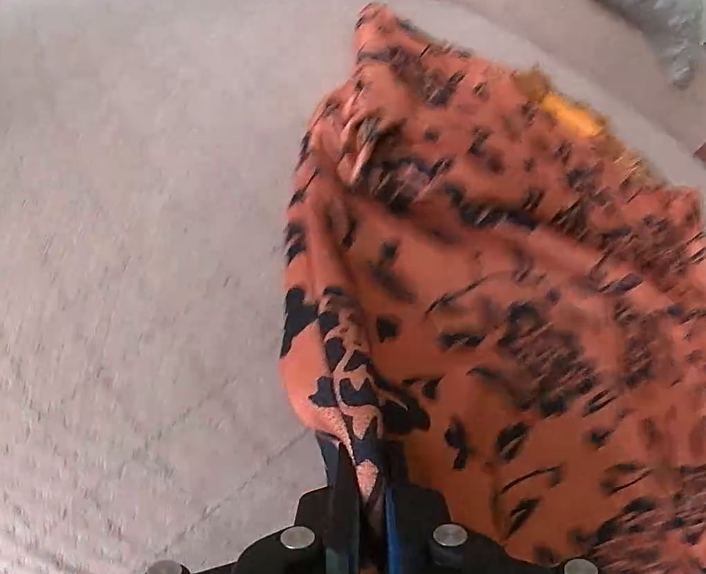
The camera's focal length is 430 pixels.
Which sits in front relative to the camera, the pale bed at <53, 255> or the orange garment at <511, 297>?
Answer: The pale bed.
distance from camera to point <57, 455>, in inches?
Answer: 5.0 in.
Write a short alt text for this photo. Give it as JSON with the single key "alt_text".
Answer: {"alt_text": "A black gripper holds the edge of an orange cloth with a dark print over a pale surface."}
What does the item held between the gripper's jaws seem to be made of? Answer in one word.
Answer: Fabric
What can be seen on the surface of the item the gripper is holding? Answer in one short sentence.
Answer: It has a dark, leafy-looking print scattered over an orange background.
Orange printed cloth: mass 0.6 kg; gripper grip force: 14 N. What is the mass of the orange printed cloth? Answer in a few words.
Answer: 0.6 kg
